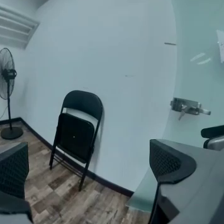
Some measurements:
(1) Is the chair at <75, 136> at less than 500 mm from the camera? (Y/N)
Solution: N
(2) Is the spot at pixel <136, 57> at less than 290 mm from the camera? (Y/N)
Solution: N
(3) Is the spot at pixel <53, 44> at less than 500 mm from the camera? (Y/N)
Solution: N
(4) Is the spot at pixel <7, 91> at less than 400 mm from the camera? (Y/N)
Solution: N
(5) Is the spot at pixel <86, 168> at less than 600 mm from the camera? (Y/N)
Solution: N
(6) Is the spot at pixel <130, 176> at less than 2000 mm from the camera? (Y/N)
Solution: Y
